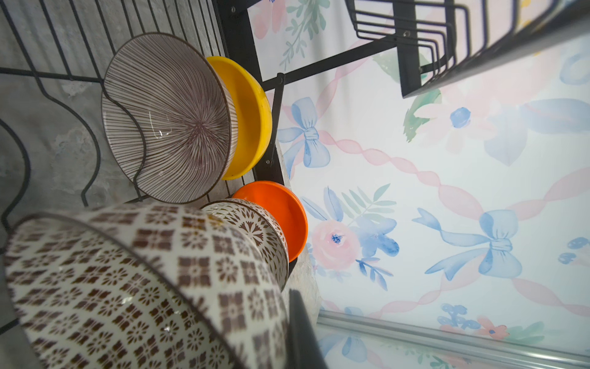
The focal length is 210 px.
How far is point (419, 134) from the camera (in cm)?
37.2
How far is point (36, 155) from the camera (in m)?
0.14
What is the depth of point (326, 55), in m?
0.38
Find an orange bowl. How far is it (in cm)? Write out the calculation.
Pixel: (267, 194)
Edge pixels: (252, 182), (305, 243)
Span in the image = sqrt((305 - 252)^2 + (243 - 182)^2) = 81 px
True span ≈ 10.0 cm
Distance from the camera = focal length * true span / span in the image = 210 * 10.0 / 81 = 25.9 cm
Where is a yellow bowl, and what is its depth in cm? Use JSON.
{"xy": [250, 101], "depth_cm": 18.7}
